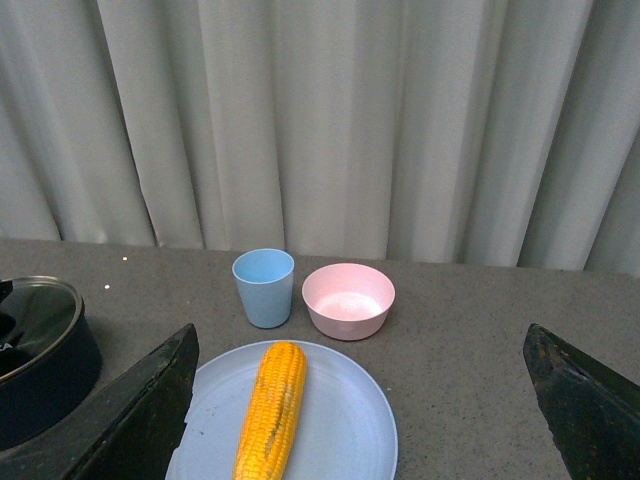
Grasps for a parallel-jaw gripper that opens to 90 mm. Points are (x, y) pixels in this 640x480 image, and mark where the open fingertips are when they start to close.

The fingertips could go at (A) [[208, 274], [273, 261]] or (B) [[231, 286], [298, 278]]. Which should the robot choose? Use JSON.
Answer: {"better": "B", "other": "slips"}

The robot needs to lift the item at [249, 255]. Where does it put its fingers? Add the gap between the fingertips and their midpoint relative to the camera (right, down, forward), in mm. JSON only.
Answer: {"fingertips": [[229, 287], [300, 280]], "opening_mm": 90, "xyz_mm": [-70, 50, 511]}

